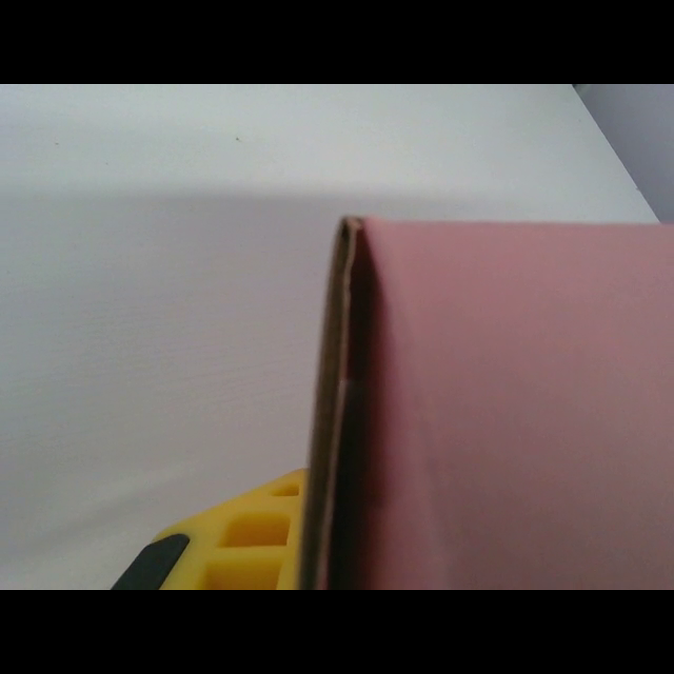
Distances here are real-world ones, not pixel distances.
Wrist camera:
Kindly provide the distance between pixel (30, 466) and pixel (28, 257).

About 0.092 metres, straight-line.

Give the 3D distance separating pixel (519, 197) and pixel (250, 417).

About 0.340 metres.

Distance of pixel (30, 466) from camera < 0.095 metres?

No.

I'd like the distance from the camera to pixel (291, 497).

0.075 metres or so.

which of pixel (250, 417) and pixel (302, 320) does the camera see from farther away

The more distant is pixel (302, 320).

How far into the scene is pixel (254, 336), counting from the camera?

Around 0.215 metres.

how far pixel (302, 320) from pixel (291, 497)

They're about 0.162 metres apart.

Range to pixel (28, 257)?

0.183 metres from the camera.

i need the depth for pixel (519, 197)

Somewhere near 0.393 metres.

